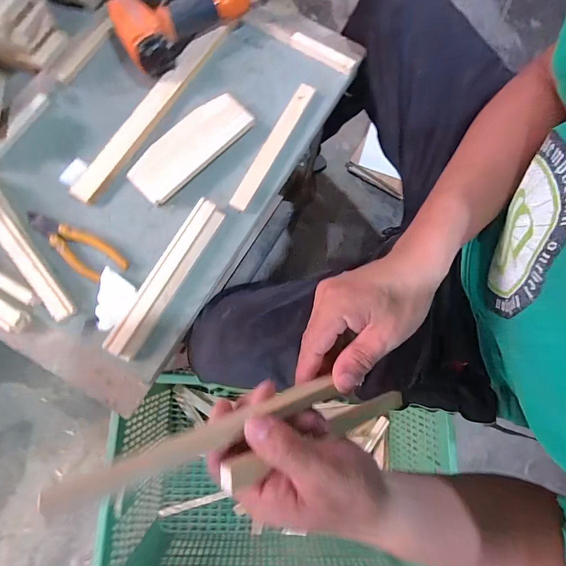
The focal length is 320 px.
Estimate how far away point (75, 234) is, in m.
0.421
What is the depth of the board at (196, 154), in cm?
46.2
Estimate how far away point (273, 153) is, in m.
0.468
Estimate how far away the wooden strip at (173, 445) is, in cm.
21.5
